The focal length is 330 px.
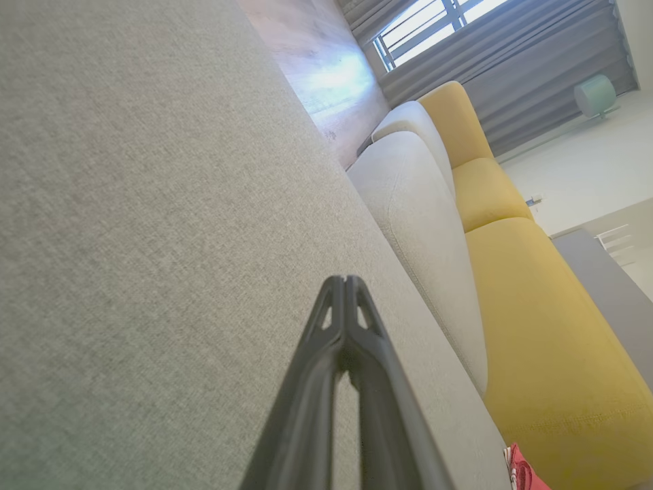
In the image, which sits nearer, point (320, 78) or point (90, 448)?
point (90, 448)

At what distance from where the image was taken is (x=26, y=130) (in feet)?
0.432

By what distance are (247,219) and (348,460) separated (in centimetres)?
16.1

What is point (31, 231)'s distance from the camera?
0.395 feet

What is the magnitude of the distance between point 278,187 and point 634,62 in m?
3.959

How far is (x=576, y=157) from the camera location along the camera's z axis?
236.9 centimetres

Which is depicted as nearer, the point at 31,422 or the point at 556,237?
the point at 31,422

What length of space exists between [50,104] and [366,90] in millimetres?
2879

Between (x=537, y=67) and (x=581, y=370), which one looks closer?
(x=581, y=370)

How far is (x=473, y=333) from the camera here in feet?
2.566

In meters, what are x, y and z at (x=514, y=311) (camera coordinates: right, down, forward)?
(0.598, 0.211, 1.017)

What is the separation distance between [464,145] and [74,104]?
9.219 feet

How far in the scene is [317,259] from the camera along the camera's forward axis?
258mm

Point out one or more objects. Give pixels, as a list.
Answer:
- garment [522,472]

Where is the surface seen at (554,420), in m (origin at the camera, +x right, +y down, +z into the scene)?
(0.513, 0.397, 0.695)

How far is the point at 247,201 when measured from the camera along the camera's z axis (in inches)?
8.62

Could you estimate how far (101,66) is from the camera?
0.173 metres

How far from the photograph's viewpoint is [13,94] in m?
0.133
